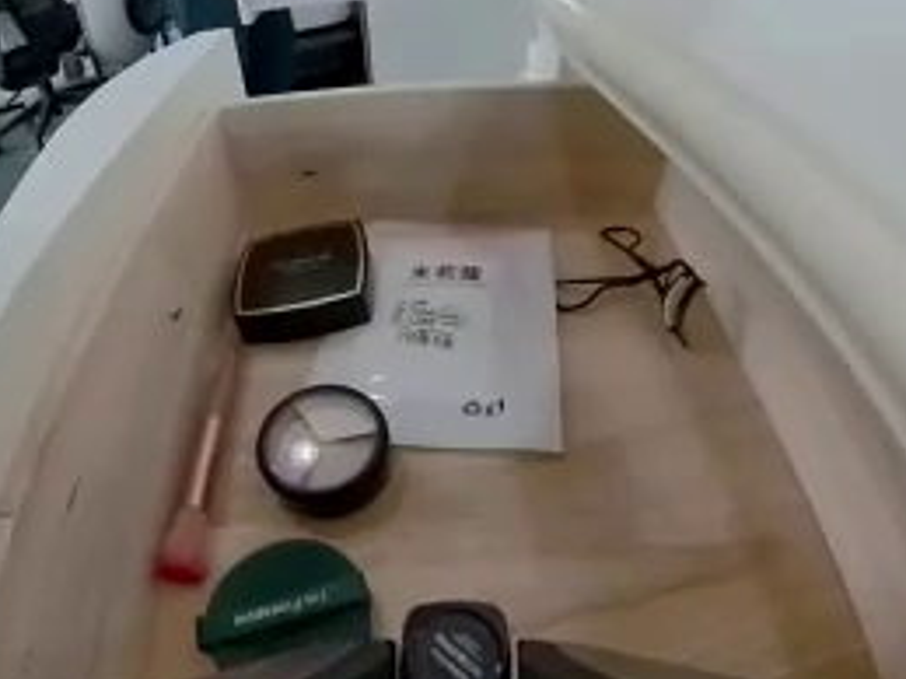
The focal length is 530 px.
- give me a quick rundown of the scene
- An open wooden drawer holds a few makeup items: a brush, an eyelash curler, a dark boxy case, a round case with a divided top and a green puff-like item. There's also a flat white packet with dark printed text. Part of an office with chairs shows in the background.
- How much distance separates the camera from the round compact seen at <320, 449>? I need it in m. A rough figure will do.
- 0.19 m
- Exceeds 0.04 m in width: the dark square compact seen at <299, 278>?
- yep
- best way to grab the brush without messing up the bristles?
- pinch it by the handle
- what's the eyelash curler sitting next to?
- It's just to the right of the flat white packet with printed text.
